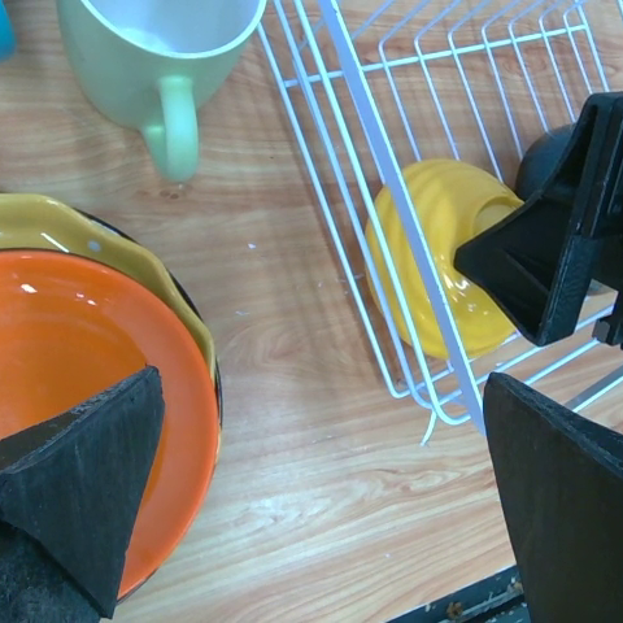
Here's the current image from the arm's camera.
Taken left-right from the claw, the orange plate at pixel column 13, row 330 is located 13.0 centimeters to the left.
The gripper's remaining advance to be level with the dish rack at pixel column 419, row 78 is 29.5 centimeters.
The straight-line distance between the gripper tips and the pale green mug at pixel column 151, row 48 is 14.9 centimeters.
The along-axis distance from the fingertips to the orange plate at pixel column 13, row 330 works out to 6.1 centimeters.
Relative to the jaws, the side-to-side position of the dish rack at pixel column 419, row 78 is 6.4 centimeters to the right.
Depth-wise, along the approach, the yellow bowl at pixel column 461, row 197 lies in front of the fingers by 16.2 centimeters.
